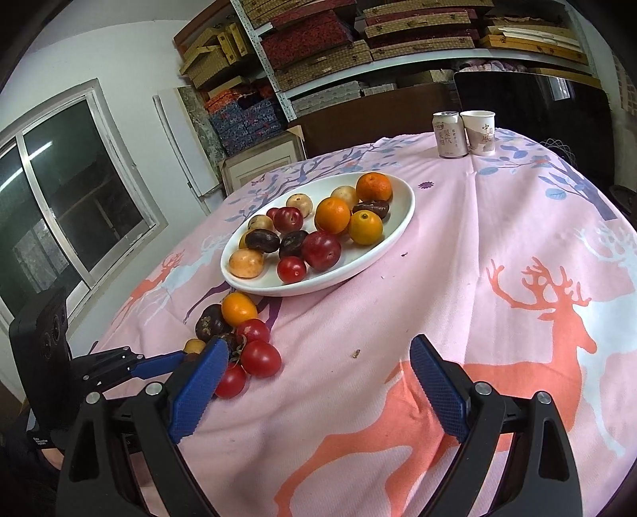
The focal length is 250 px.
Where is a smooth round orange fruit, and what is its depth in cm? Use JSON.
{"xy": [372, 185], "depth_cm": 29.1}
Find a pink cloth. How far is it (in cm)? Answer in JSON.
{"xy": [341, 435], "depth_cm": 11.6}
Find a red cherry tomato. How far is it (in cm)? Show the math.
Position in the image: (259, 358)
Edge pixels: (242, 350), (280, 368)
Span in the image = sqrt((280 - 242)^2 + (368 - 350)^2) = 42 px
True span: about 3.1 cm
Distance = focal length * true span / span in the image = 250 * 3.1 / 42 = 18.5 cm
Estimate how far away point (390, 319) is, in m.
0.183
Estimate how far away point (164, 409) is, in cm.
6.1
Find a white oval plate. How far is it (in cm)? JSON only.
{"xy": [343, 270], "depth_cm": 19.8}
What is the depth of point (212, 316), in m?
0.238
